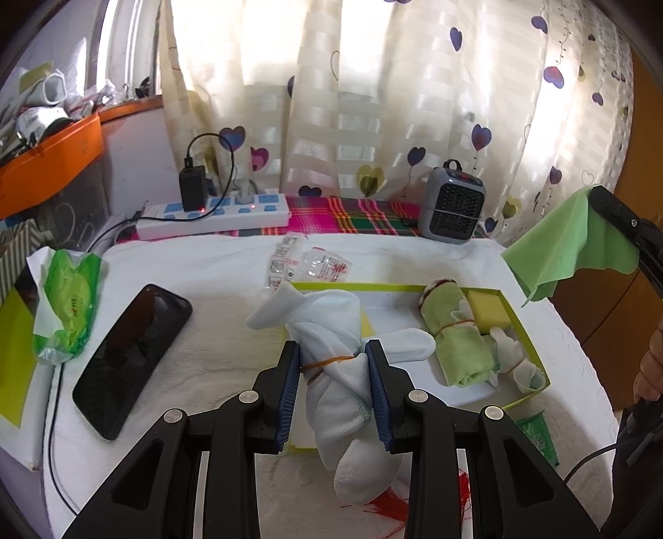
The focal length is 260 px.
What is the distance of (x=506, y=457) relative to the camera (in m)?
0.04

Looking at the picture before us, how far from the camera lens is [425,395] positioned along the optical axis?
0.251 feet

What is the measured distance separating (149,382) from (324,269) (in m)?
0.22

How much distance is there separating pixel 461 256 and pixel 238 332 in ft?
1.23

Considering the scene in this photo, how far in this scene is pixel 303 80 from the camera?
0.29 m

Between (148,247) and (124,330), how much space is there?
14.4 centimetres

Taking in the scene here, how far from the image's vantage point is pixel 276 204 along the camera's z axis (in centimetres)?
39.8

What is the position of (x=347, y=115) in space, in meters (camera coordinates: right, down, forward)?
(0.029, -0.293, 0.381)

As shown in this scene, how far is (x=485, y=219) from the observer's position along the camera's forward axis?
555 mm

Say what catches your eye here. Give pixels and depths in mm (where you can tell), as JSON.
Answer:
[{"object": "rolled green towel", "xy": [454, 336], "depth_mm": 217}, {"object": "white-covered table", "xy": [216, 331], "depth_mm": 224}, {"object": "smaller rolled sock", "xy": [516, 358], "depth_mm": 208}, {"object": "green wipes pack", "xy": [68, 300]}, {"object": "yellow sponge", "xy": [489, 309], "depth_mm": 264}, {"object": "black phone", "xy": [133, 354], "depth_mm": 176}]

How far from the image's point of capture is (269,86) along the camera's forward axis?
0.32 meters

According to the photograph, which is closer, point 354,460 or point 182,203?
point 354,460

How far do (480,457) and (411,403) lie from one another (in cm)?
3.0

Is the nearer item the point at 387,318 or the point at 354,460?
the point at 354,460

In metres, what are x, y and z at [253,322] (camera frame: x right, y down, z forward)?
(-0.036, 0.019, 0.114)

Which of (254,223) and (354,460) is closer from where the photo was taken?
(354,460)

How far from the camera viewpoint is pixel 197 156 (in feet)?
1.18

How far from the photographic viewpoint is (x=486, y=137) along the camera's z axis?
0.43 m
